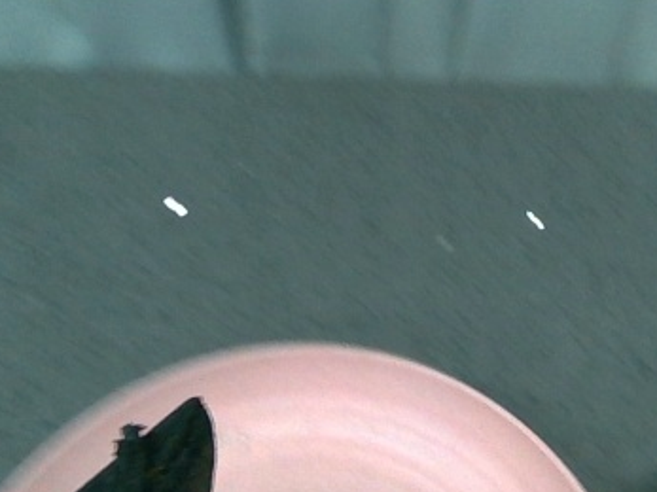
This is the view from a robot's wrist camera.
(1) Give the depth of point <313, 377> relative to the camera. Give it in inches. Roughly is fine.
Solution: ~12 in
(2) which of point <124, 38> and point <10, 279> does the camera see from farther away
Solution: point <124, 38>
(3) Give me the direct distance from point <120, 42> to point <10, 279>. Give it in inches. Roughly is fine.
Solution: ~7 in
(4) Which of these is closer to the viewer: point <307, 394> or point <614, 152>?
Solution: point <307, 394>
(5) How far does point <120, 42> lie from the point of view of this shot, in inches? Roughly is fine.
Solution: ~19 in
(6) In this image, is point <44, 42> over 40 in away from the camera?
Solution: no
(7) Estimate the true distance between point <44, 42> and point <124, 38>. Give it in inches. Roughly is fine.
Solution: ~2 in
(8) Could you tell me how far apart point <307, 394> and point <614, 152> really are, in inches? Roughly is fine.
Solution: ~10 in
